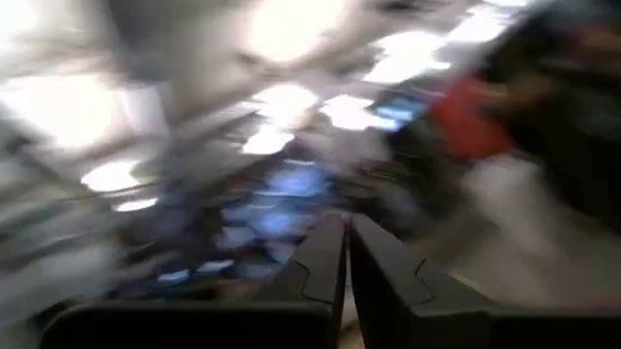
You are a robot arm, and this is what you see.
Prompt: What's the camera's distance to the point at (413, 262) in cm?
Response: 7.5 centimeters.

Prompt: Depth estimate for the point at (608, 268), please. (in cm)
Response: 184.1 centimeters.

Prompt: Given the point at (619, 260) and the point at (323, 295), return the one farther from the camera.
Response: The point at (619, 260).

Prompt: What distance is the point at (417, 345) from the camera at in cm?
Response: 6.0 centimeters.

